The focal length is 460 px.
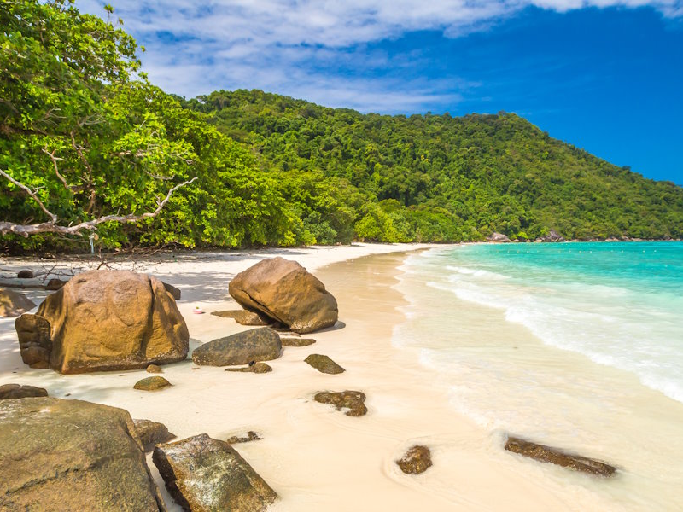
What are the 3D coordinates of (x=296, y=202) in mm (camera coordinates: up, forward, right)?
(5328, 46398, -4382)

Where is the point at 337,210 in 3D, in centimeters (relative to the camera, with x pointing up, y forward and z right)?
(501, 5075, -32)

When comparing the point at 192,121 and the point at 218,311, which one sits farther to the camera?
the point at 192,121

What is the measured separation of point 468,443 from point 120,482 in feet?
9.07

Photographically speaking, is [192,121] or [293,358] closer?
[293,358]

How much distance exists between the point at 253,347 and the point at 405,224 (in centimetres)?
7433

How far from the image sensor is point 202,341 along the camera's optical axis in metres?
7.27

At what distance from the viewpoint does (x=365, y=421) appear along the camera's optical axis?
4.35 m

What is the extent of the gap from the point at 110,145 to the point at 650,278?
23.7 metres

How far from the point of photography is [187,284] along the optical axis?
563 inches

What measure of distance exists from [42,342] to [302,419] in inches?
138

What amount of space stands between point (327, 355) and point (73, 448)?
169 inches

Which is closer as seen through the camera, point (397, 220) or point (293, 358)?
point (293, 358)

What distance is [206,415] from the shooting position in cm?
434

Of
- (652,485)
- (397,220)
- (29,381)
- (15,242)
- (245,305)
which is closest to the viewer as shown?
(652,485)

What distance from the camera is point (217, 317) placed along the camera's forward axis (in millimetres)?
9182

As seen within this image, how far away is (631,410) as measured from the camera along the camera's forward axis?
4.92m

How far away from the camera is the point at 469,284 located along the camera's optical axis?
677 inches

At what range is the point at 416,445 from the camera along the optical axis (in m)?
3.90

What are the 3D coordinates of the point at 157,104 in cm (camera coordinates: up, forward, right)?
(714, 2222, -862)

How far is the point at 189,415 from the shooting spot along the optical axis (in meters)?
4.32

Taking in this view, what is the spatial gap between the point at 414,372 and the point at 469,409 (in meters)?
1.30

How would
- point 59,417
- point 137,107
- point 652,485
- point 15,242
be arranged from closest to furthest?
point 59,417
point 652,485
point 15,242
point 137,107
